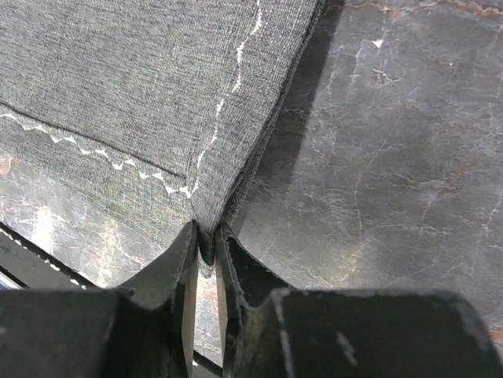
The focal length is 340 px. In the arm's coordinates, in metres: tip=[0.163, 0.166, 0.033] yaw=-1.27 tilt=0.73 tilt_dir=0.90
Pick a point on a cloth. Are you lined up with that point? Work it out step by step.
Cloth: pixel (125, 92)
Spot straight below the gripper: (206, 228)
Error right in the image ≈ -0.058 m
Error up in the image ≈ 0.057 m
Image right, in the arm's axes = (cos(yaw), sin(yaw)) = (cos(-1.27), sin(-1.27)) = (0.296, -0.955)
Image up, in the arm's axes = (-sin(yaw), cos(yaw)) = (0.955, 0.296)
Move = error right × image right + error up × image up = -0.058 × (0.296, -0.955) + 0.057 × (0.955, 0.296) = (0.037, 0.072) m
Target = tip + move = (0.163, 0.166) + (0.037, 0.072) = (0.200, 0.238) m
Length of the move = √(0.037² + 0.072²) = 0.081 m
Lined up (within 0.02 m)? 0.081 ≥ 0.02, so no
